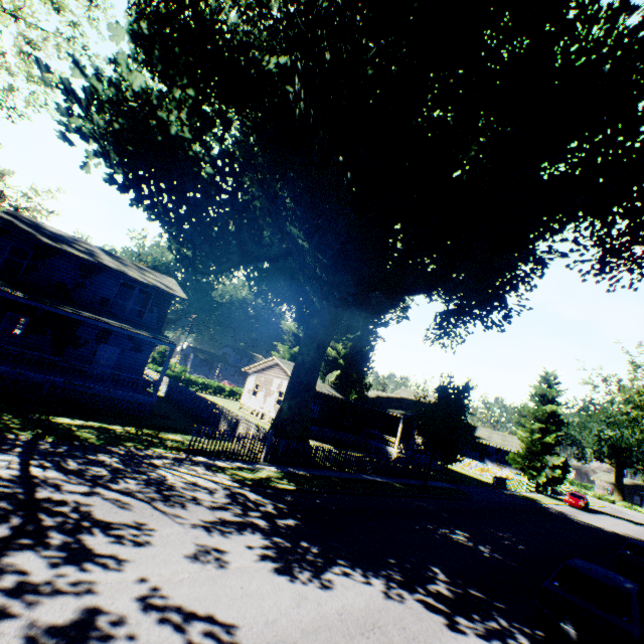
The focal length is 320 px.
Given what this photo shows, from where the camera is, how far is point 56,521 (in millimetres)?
6594

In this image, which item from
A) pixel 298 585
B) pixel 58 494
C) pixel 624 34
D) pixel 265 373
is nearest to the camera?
pixel 298 585

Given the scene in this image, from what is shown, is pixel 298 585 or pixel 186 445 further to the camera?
pixel 186 445

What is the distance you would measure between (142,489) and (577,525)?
3146 cm

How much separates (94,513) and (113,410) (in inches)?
489

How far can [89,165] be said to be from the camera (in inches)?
539

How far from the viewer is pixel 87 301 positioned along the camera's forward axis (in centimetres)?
2111

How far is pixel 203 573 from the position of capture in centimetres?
633

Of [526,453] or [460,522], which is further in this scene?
[526,453]

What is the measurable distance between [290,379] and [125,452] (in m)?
9.22

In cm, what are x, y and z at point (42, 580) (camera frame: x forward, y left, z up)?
(504, 437, -404)

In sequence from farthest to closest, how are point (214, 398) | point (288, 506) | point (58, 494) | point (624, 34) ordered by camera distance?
1. point (214, 398)
2. point (624, 34)
3. point (288, 506)
4. point (58, 494)

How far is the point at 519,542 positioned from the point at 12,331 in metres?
37.4

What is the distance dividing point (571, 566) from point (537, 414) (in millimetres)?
41333

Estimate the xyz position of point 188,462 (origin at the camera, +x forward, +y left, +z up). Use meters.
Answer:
(12.74, 5.28, -5.55)

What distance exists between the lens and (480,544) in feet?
43.4

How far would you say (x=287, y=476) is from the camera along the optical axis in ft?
48.1

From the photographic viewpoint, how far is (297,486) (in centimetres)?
1355

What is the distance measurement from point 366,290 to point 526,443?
1435 inches

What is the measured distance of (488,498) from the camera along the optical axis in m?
25.5

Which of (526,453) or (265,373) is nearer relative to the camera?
(265,373)

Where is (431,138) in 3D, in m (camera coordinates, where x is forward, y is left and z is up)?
(13.87, -4.70, 7.91)

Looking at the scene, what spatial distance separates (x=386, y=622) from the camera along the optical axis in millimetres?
6438
